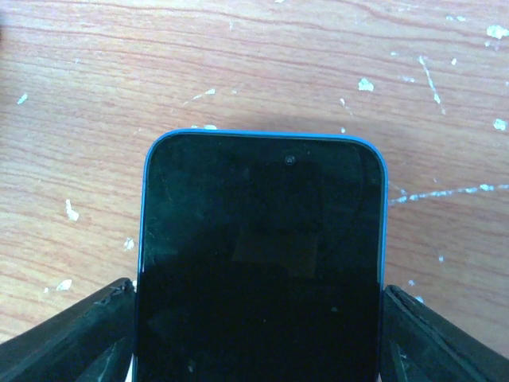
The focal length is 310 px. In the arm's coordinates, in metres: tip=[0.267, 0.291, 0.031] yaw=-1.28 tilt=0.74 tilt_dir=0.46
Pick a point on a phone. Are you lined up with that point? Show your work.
Phone: pixel (262, 236)
Where the gripper would land if lowered straight down: (259, 295)
Offset right in the picture ≈ 0.004 m
Offset up in the picture ≈ 0.017 m
Picture right, in the arm's axes = (cos(yaw), sin(yaw)) = (cos(-1.28), sin(-1.28)) = (0.287, -0.958)
Picture up, in the arm's axes = (-sin(yaw), cos(yaw)) = (0.958, 0.287)
Move = offset right · picture right + offset up · picture up = 0.004 · (0.287, -0.958) + 0.017 · (0.958, 0.287) = (0.017, 0.001) m
Goal = tip + move = (0.267, 0.291) + (0.017, 0.001) = (0.284, 0.292) m
Distance to move = √(0.017² + 0.001²) = 0.017 m
Lined up (within 0.02 m)? 0.017 < 0.02, so yes
